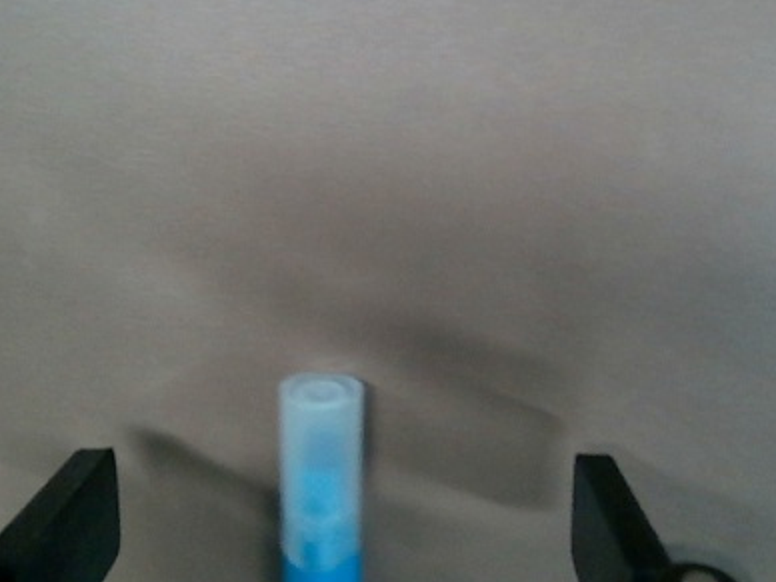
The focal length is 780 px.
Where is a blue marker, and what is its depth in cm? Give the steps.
Location: (323, 407)
Opposite edges: (283, 521), (359, 521)
Span in the image = 359 - 283 = 76 px
Physical span ≈ 1.5 cm
Depth = focal length · physical span / span in the image = 780 · 1.5 / 76 = 15.4 cm
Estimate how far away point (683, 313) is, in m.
0.146
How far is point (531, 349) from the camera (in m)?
0.149
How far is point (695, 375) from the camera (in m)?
0.148
